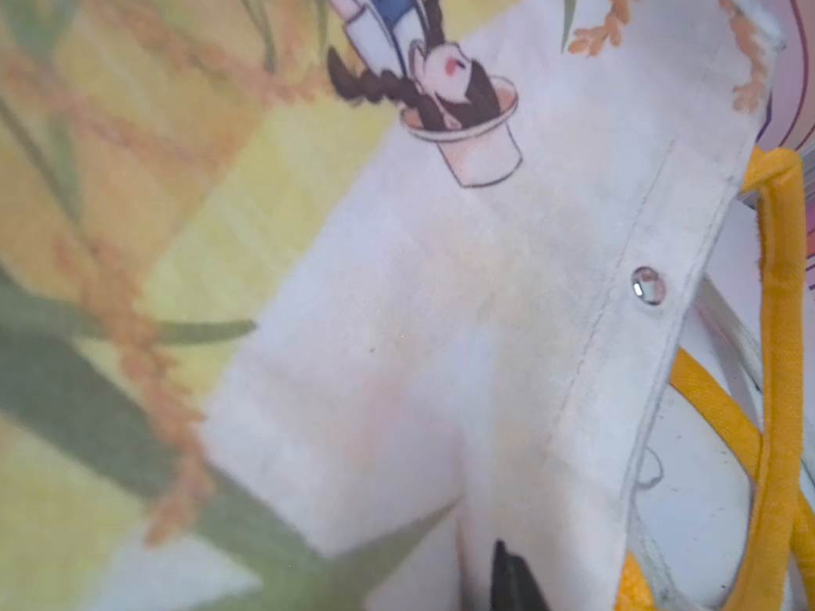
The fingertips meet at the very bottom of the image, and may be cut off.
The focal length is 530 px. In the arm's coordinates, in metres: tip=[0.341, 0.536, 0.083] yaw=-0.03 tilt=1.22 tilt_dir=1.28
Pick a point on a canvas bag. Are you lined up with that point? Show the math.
Canvas bag: pixel (181, 342)
Going straight down, the gripper lands at: (453, 588)
Offset right in the image ≈ -0.057 m
Offset up in the image ≈ 0.019 m
Image right, in the arm's axes = (cos(yaw), sin(yaw)) = (cos(-0.03), sin(-0.03)) = (1.000, -0.030)
Image up, in the arm's axes = (-sin(yaw), cos(yaw)) = (0.030, 1.000)
Move = offset right × image right + offset up × image up = -0.057 × (1.000, -0.030) + 0.019 × (0.030, 1.000) = (-0.056, 0.021) m
Goal = tip + move = (0.341, 0.536) + (-0.056, 0.021) = (0.285, 0.557) m
Distance to move = √((-0.056)² + 0.021²) = 0.060 m
Lined up (within 0.02 m)? 0.060 ≥ 0.02, so no
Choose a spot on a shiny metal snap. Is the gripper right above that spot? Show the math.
Shiny metal snap: pixel (649, 287)
Going straight down, the gripper lands at: (453, 588)
Offset right in the image ≈ 0.040 m
Offset up in the image ≈ 0.064 m
Image right, in the arm's axes = (cos(yaw), sin(yaw)) = (cos(-0.03), sin(-0.03)) = (1.000, -0.030)
Image up, in the arm's axes = (-sin(yaw), cos(yaw)) = (0.030, 1.000)
Move = offset right × image right + offset up × image up = 0.040 × (1.000, -0.030) + 0.064 × (0.030, 1.000) = (0.042, 0.063) m
Goal = tip + move = (0.341, 0.536) + (0.042, 0.063) = (0.383, 0.599) m
Distance to move = √(0.042² + 0.063²) = 0.076 m
Lined up (within 0.02 m)? 0.076 ≥ 0.02, so no
